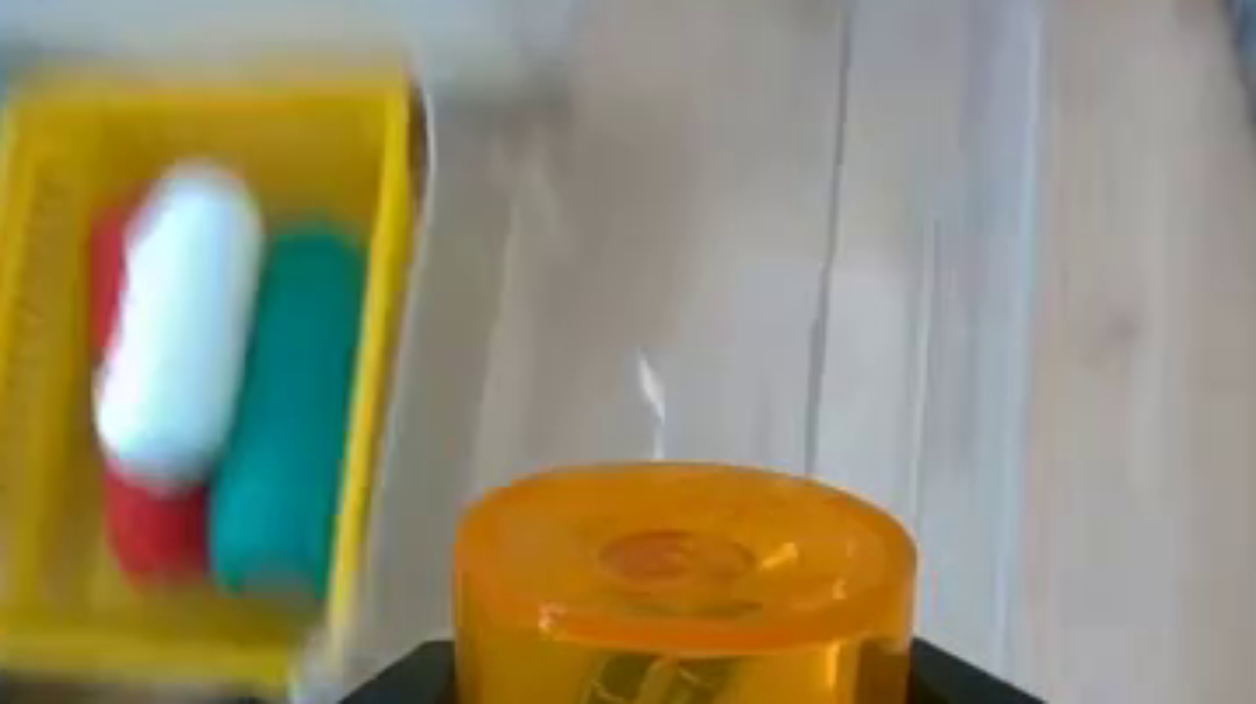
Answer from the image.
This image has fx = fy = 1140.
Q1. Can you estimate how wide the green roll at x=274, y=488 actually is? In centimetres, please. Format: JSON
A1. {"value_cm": 2.7}

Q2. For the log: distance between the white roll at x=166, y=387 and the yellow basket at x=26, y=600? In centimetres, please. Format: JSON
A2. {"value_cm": 8.3}

